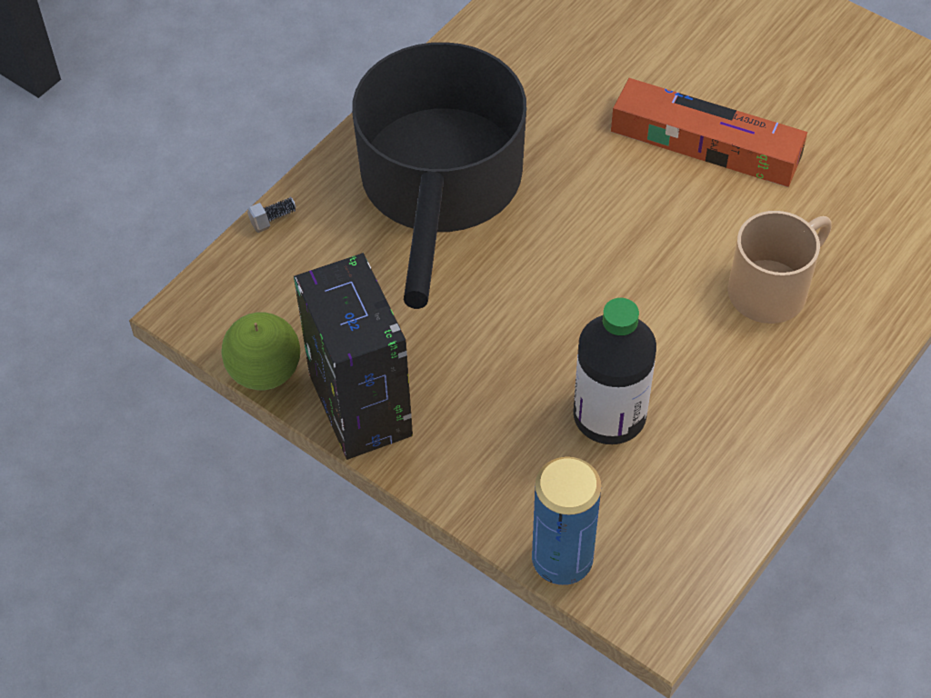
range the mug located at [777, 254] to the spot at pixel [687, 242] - 0.09 m
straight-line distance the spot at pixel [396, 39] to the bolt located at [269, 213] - 1.47 m
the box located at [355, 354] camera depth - 1.39 m
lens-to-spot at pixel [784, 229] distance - 1.58 m
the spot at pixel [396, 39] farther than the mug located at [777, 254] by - 1.44 m
